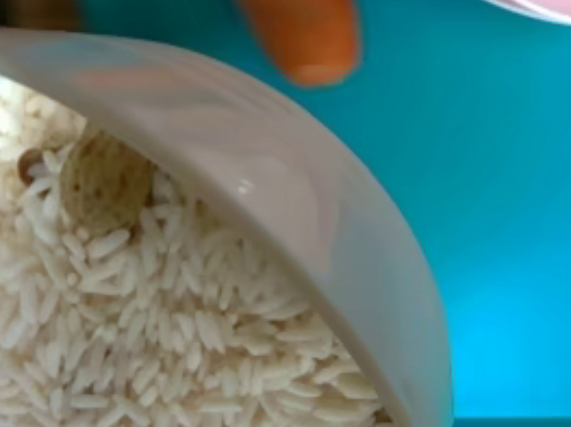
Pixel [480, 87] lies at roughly 8.4 in from the camera.
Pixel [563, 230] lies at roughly 9.0 in from the camera.
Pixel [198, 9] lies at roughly 8.7 in from the camera.
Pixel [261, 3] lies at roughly 7.6 in from the camera.
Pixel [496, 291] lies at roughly 9.5 in from the camera.
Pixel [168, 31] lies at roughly 8.8 in from the camera.
